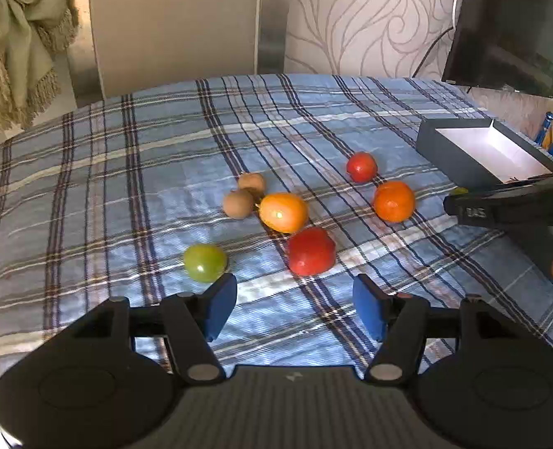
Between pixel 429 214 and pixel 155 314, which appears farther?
pixel 429 214

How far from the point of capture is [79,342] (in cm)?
6.6

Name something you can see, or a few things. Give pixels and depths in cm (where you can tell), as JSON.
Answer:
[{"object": "orange fruit", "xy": [283, 211], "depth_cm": 23.5}, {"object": "small red fruit", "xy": [361, 166], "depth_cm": 28.8}, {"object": "green fruit", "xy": [205, 261], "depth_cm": 20.0}, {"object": "blue plaid cloth", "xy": [130, 180], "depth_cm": 28.8}, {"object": "dark TV screen", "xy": [511, 27], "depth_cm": 58.1}, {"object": "beige curtain", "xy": [11, 31]}]

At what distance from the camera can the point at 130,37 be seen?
15.69 inches

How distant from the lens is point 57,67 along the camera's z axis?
36.4 cm

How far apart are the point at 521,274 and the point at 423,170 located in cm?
16.5

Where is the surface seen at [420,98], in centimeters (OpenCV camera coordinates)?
(27.2, -23.8, 50.4)

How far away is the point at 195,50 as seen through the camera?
459mm

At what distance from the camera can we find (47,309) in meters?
0.18

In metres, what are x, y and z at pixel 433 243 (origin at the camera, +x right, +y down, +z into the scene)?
(0.137, 0.018, 0.246)

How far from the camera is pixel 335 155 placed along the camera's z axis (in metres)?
0.33

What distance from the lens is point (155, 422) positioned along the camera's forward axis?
0.05m

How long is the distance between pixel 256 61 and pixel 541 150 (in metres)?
0.58

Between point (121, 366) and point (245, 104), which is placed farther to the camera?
point (245, 104)

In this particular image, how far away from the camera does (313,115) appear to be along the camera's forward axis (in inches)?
16.00

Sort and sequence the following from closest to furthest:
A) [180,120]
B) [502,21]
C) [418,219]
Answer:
[418,219], [180,120], [502,21]

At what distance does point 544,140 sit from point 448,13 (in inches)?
38.31

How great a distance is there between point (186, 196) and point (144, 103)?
18.0 cm
